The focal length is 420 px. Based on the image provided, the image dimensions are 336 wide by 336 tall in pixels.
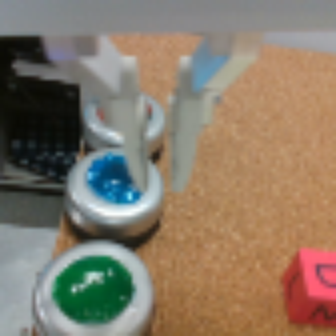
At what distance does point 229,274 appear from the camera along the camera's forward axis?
0.298 m

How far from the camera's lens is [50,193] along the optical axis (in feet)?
5.127

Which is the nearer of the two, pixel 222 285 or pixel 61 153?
pixel 222 285

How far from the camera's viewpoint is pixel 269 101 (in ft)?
1.463

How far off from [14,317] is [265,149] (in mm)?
450

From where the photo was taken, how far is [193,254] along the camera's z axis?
30.4 centimetres

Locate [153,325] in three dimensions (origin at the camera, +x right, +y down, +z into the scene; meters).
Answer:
(-0.011, 0.098, 0.264)

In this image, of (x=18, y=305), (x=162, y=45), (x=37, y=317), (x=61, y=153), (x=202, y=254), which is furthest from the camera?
(x=61, y=153)

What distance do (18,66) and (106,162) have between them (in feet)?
4.628

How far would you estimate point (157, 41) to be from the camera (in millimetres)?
495

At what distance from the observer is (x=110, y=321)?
0.225 m

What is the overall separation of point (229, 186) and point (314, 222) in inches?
2.86

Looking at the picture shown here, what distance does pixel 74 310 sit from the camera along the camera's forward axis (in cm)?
22.1

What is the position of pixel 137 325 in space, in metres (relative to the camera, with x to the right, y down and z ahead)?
(-0.019, 0.086, 0.232)

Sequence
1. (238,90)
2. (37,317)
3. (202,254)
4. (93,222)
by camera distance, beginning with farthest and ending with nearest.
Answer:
(238,90), (202,254), (93,222), (37,317)

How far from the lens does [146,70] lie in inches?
17.85

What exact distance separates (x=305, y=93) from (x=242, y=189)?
0.174 meters

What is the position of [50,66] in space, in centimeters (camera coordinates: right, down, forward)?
(-43.5, -36.7, 151.1)

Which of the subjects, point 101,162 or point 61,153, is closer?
point 101,162

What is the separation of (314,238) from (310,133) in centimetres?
12.8

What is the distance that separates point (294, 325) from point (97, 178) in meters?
0.162

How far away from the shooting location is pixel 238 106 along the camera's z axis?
434 mm

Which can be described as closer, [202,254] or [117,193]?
[117,193]
